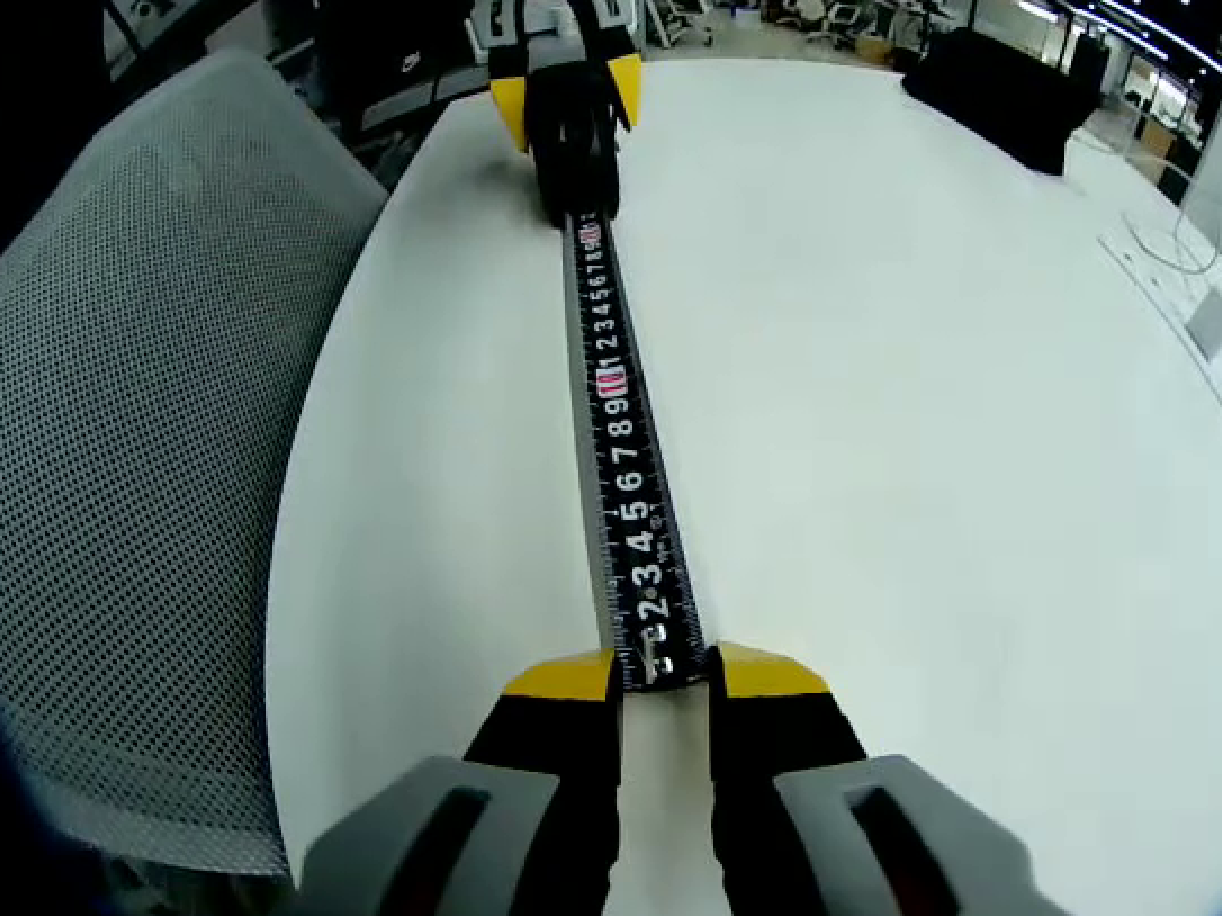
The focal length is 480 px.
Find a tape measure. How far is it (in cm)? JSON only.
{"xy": [660, 644], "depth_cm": 11.8}
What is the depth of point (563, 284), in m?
0.22
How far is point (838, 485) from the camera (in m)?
0.15
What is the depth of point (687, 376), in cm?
18.1
